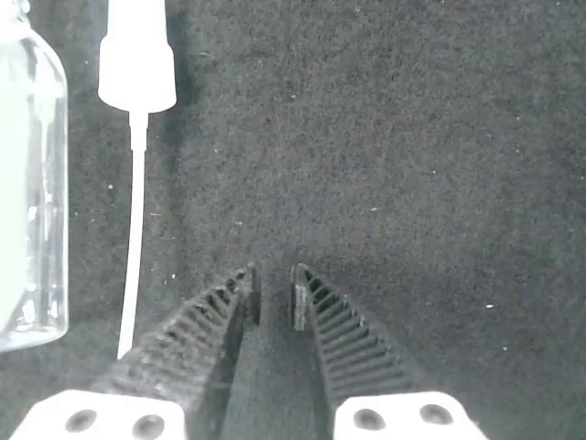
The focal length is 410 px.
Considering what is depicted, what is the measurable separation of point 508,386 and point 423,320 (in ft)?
0.129

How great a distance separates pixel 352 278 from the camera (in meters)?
0.157

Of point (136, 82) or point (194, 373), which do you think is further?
point (136, 82)

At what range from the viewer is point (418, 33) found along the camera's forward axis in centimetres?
16.1

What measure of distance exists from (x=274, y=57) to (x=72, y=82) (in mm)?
80

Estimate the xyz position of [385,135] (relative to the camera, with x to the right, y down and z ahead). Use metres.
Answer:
(0.033, -0.033, 0.160)

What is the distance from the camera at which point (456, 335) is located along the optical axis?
0.507 ft

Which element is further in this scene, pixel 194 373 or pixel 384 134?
pixel 384 134

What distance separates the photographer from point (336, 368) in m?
0.091

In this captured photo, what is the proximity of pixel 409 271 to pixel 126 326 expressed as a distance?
111 mm

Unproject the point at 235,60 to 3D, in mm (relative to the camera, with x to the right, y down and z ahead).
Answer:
(-25, -63, 162)

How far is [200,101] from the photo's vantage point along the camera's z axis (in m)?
0.162

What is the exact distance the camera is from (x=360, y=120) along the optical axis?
0.526 feet

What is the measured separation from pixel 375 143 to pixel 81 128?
11.6 centimetres

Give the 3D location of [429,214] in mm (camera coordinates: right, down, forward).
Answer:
(49, -2, 157)

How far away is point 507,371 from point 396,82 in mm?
117

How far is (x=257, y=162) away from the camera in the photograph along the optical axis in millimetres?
161

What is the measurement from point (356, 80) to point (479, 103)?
4.8 cm

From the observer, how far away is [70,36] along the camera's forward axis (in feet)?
0.535

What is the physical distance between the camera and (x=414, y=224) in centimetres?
15.7
